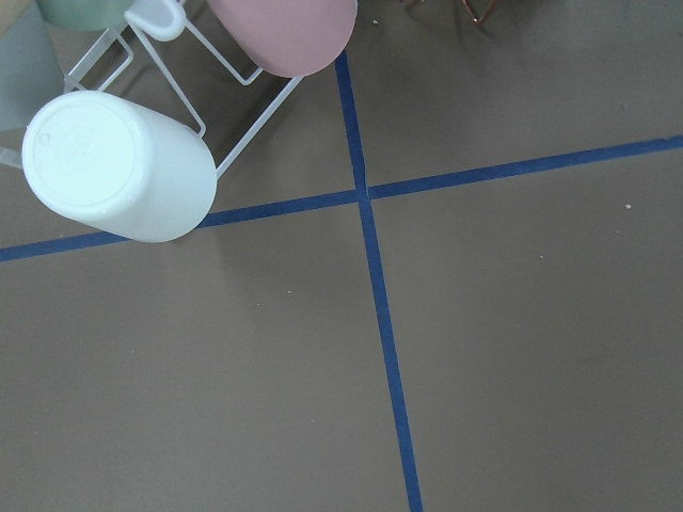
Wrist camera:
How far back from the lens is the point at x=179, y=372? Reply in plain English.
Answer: Maybe 37.4 cm.
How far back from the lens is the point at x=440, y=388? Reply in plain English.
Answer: Maybe 37.5 cm.
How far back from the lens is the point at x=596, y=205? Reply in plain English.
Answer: Maybe 37.4 cm.
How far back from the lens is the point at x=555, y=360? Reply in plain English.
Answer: Maybe 37.5 cm.
